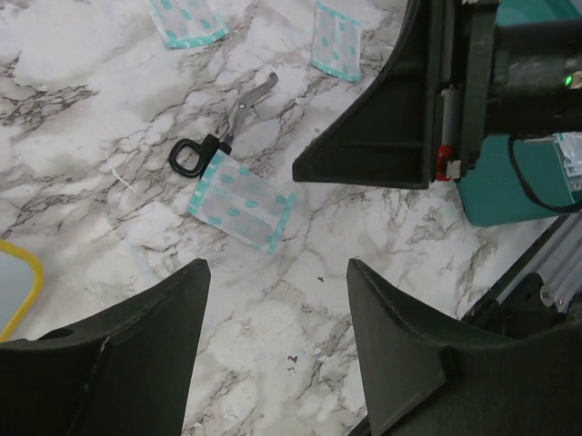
Query: Is the surface at (360, 239) less than 20 centimetres away from where the picture was taken? True or false?
Result: False.
Query: How far is the surface at (549, 97) to the surface at (411, 234)?
Result: 25.4 centimetres.
Query: Find the depth of the surface at (25, 324).
Result: 24.5 centimetres.
Query: Please tell me the depth of the surface at (552, 179) as seen from the camera.
Result: 35.5 centimetres.
Query: Out of the surface at (345, 211) and the surface at (230, 307), which is closer in?
Result: The surface at (230, 307).
Query: Along the viewing direction, how far away is the surface at (549, 97)?
Result: 17.0 centimetres.
Query: At what distance from the camera does the surface at (411, 234) appear?
Result: 41.2 centimetres.
